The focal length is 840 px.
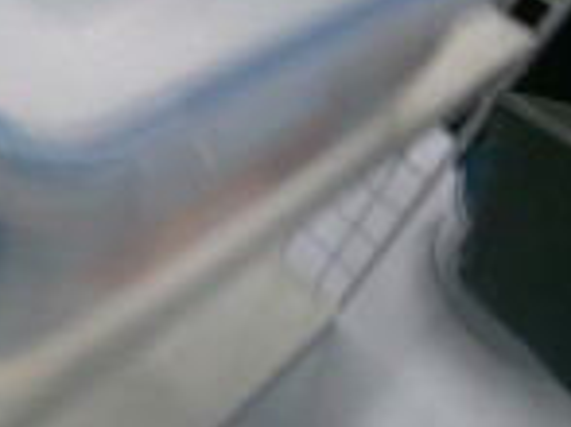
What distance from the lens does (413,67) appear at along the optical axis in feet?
0.810

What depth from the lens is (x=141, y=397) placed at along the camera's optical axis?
1.266 ft

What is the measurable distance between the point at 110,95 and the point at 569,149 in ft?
0.225

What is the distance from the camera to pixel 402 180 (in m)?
0.604

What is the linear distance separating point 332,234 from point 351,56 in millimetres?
355

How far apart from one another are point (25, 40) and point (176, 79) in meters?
0.027

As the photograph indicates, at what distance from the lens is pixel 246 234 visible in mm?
212

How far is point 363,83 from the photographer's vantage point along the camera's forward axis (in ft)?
0.701

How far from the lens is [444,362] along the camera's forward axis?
1.647 ft

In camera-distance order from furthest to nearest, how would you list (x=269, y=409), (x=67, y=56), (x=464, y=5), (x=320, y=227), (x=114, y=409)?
(x=320, y=227)
(x=269, y=409)
(x=114, y=409)
(x=464, y=5)
(x=67, y=56)

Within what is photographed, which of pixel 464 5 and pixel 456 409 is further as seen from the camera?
pixel 456 409

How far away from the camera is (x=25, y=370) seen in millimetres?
164

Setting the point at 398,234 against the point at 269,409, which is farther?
the point at 398,234

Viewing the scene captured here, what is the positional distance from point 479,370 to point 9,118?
42.6cm

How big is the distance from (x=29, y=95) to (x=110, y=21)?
28mm

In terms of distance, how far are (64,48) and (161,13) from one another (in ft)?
0.082

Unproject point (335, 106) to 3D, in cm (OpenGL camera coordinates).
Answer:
(1.1, 2.6, -20.6)

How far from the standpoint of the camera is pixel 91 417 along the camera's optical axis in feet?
1.210

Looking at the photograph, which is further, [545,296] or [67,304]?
[67,304]

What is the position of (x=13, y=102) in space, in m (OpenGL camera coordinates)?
(-0.041, 0.017, -0.123)

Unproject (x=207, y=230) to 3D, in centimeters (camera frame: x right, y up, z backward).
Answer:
(-1.9, -0.4, -20.0)

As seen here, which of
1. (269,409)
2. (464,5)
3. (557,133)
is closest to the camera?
(557,133)

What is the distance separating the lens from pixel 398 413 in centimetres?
46.4
